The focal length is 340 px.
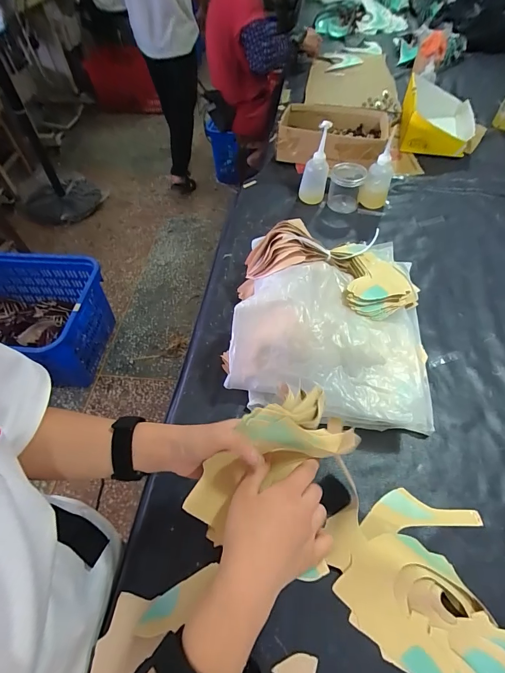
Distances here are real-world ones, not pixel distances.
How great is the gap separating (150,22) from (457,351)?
7.037 feet

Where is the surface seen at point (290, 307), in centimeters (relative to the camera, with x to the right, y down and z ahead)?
(5.9, -4.5, 51.6)

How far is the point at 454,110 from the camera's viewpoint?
103.6 cm

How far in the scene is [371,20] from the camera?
1.627 metres

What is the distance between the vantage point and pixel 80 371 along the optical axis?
135.4 centimetres

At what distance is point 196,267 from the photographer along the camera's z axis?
186.2 centimetres

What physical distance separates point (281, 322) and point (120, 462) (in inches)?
11.42

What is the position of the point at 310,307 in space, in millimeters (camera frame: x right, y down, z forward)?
(91, -46, 528)

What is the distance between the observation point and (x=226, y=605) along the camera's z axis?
25.0 centimetres

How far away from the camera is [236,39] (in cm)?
129.4

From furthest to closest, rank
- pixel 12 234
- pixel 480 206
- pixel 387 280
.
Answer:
1. pixel 12 234
2. pixel 480 206
3. pixel 387 280

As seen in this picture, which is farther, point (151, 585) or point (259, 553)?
point (151, 585)

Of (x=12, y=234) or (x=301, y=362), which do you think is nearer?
(x=301, y=362)

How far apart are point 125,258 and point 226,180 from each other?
1003 mm

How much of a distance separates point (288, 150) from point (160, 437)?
0.887m

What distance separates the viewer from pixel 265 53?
1297 mm

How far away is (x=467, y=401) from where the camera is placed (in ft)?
1.841

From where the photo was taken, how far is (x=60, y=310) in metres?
1.442

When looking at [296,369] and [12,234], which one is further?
[12,234]

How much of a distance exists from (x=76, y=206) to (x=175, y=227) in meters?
0.720

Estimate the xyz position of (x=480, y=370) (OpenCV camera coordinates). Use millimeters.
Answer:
(401, 60, 591)

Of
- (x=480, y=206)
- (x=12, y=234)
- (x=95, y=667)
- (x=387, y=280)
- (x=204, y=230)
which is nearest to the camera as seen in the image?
(x=95, y=667)

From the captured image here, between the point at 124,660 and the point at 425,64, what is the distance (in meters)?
1.615
